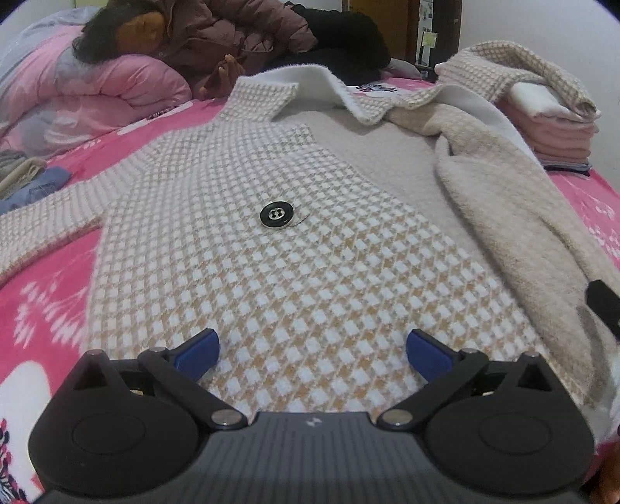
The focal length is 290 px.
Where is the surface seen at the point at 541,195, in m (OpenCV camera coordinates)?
(0.204, -0.063, 0.191)

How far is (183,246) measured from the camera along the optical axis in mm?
206

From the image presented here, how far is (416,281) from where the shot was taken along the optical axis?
0.171 metres

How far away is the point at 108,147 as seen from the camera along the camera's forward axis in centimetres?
45.4

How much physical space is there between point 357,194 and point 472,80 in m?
0.338

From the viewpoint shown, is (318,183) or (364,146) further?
(364,146)

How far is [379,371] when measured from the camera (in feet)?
0.429

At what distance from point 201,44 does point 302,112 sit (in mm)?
441

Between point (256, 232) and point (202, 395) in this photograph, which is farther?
point (256, 232)

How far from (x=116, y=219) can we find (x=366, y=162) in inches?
10.64

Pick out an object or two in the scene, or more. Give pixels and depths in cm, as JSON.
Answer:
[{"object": "brown puffer jacket", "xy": [217, 35], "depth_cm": 56.1}, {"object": "black button", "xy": [276, 215], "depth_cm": 23.1}]

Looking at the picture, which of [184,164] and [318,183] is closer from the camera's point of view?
[318,183]

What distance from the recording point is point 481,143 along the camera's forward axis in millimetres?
271

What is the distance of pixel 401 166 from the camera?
0.295 meters

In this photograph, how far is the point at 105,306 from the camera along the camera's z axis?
0.525 ft

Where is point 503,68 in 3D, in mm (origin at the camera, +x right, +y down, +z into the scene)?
(312, -320, 305)

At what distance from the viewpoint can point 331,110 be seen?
449 millimetres

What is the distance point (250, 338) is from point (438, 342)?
3.73 inches
